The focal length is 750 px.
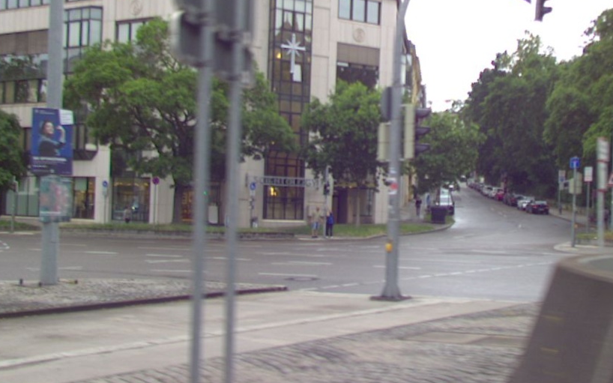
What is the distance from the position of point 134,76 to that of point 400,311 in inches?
1296

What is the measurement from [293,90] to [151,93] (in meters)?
18.5

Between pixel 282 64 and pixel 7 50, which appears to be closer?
pixel 282 64

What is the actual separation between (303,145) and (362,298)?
117 ft

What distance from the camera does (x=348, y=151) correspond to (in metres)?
47.4

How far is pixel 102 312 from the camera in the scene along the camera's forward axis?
11028mm

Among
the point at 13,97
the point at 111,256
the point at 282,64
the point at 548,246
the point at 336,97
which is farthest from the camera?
the point at 13,97

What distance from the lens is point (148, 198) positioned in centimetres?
5402

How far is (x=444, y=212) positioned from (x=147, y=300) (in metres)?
48.2

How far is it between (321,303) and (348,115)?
34410 mm

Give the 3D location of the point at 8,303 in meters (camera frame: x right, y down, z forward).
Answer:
(-4.42, 1.61, 11.41)

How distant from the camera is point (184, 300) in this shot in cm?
1270

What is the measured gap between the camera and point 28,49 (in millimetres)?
56825

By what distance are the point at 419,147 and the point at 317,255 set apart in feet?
46.3

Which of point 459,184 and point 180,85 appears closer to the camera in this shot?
point 180,85

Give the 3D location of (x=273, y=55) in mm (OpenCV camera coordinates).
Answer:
(-2295, -9275, 52652)

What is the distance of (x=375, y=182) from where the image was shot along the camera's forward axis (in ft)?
187

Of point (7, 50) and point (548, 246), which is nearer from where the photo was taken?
point (548, 246)

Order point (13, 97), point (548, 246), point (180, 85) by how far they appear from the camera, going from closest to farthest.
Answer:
point (548, 246) < point (180, 85) < point (13, 97)

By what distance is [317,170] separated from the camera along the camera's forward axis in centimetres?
4775

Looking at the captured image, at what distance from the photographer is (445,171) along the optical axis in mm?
60752

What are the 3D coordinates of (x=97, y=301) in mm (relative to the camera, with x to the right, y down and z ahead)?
(-3199, 1649, 11700)

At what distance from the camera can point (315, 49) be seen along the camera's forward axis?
55.1 meters
